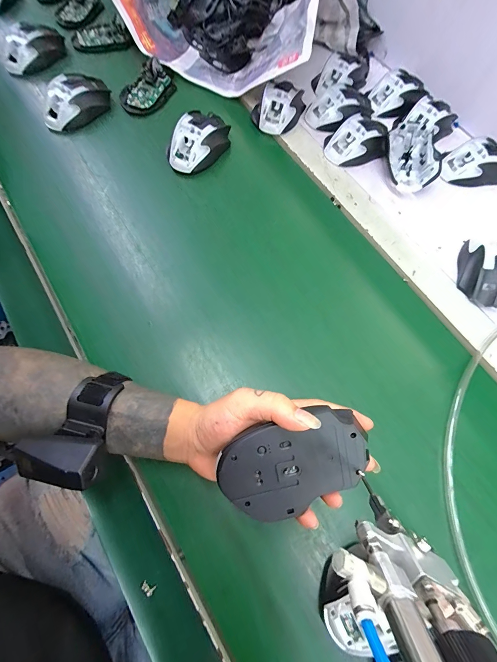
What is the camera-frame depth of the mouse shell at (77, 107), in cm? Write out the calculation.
Edges: (44, 103), (110, 103)
Physical size parallel to the image plane ≈ 10.4 cm
Size in pixels = 110 − 44 = 66 px
Focal length ≈ 290 px
Distance = focal length × physical size ÷ size in pixels = 290 × 10.4 ÷ 66 = 45.7 cm
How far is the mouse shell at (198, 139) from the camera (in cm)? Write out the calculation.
Edges: (195, 110), (195, 174)
Physical size parallel to the image plane ≈ 9.8 cm
Size in pixels = 174 − 110 = 64 px
Distance = focal length × physical size ÷ size in pixels = 290 × 9.8 ÷ 64 = 44.4 cm
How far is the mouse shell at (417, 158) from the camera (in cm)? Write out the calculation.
Edges: (412, 122), (412, 194)
Physical size parallel to the image plane ≈ 11.0 cm
Size in pixels = 194 − 122 = 72 px
Distance = focal length × physical size ÷ size in pixels = 290 × 11.0 ÷ 72 = 44.3 cm
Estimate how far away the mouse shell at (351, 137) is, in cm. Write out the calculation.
Edges: (324, 140), (386, 140)
Physical size parallel to the image plane ≈ 9.7 cm
Size in pixels = 386 − 324 = 62 px
Distance = focal length × physical size ÷ size in pixels = 290 × 9.7 ÷ 62 = 45.4 cm
